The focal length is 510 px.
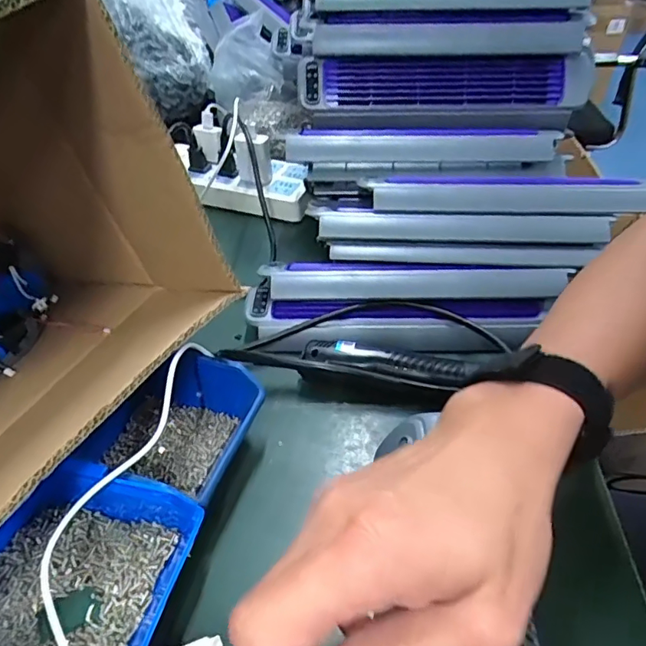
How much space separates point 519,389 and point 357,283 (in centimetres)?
27.8

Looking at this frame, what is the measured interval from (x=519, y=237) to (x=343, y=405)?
0.776 ft

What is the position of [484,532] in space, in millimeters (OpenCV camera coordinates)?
(54, 70, 165)

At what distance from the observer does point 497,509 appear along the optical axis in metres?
0.174

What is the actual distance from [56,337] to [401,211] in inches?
13.06

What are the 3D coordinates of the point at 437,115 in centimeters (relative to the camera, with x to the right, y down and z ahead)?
(12.4, -22.5, 56.8)

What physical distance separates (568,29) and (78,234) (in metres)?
0.536

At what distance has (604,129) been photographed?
1.549m

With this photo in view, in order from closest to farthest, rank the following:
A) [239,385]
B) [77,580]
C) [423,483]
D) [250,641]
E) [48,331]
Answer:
[250,641] < [423,483] < [77,580] < [239,385] < [48,331]

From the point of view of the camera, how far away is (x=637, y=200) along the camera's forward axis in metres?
0.501

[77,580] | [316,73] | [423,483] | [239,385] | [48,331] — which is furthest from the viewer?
[316,73]

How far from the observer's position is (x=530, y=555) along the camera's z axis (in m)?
0.170

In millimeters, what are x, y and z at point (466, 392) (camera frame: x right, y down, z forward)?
(66, 32, 234)

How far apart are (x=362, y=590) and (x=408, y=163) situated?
0.486 m

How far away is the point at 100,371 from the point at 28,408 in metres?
0.055

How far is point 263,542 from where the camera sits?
33.9 centimetres

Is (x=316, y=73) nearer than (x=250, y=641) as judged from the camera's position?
No

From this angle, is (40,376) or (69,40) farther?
(40,376)

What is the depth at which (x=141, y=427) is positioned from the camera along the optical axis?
1.360ft

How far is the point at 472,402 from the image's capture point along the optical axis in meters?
0.226

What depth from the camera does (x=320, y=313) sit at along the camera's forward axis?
1.582 feet

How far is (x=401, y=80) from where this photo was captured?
1.829ft

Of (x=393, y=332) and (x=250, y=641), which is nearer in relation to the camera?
(x=250, y=641)
